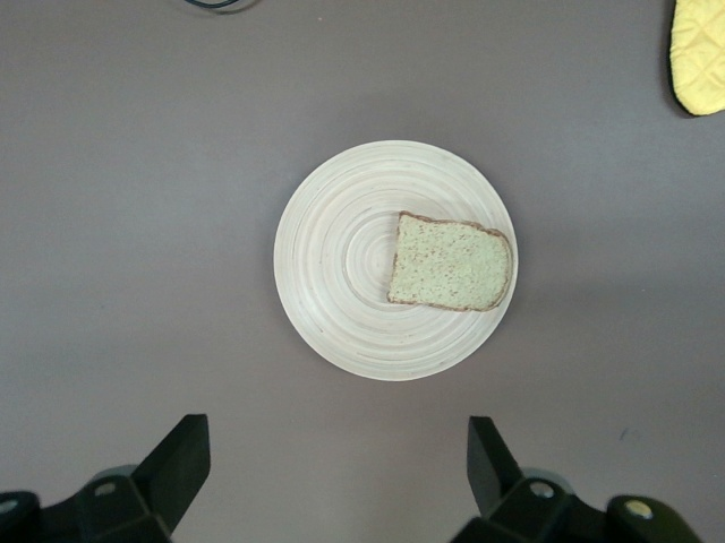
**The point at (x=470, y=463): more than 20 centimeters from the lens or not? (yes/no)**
No

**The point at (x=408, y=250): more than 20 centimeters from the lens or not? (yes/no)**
Yes

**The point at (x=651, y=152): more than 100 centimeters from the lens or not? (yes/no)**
No

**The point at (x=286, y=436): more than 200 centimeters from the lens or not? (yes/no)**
No

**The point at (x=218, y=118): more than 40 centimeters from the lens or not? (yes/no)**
Yes

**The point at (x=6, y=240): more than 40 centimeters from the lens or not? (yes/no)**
Yes

